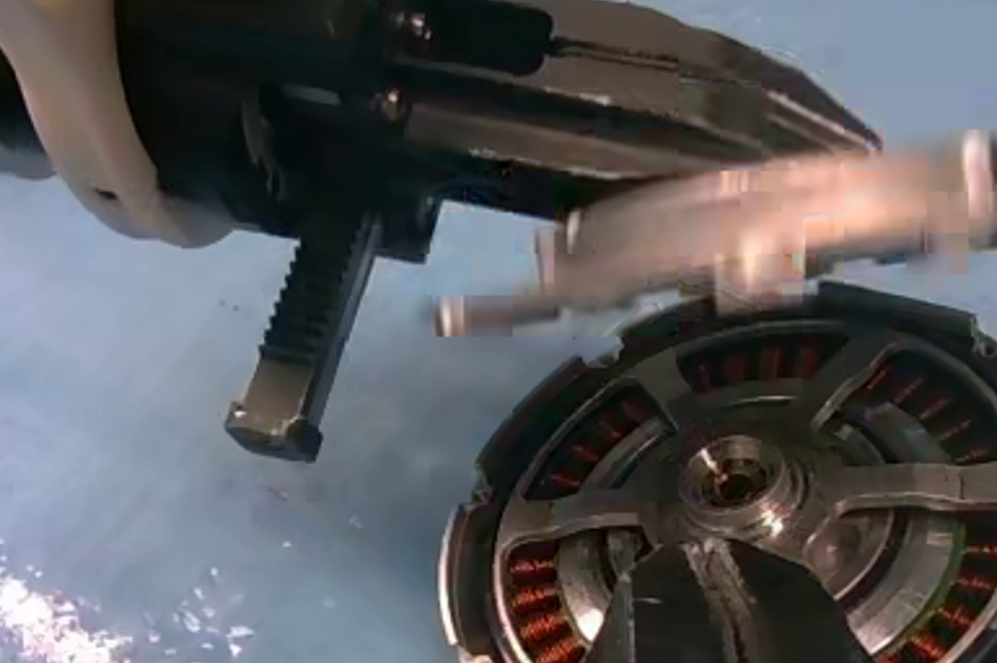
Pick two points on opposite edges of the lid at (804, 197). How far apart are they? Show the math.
True size ≈ 1.5 cm
Edge pixels: (798, 157), (816, 272)
Size in the image = √((816 − 798)² + (272 − 157)²) = 116 px
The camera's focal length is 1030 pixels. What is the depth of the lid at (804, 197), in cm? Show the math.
Depth = focal length × true size ÷ size in the image = 1030 × 1.5 ÷ 116 = 13.3 cm
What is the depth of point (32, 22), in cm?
12.8
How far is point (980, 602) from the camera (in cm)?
13.6
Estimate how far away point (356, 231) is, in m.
0.156
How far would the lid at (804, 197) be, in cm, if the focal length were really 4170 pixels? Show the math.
Depth = focal length × true size ÷ size in the image = 4170 × 1.5 ÷ 116 = 53.9 cm
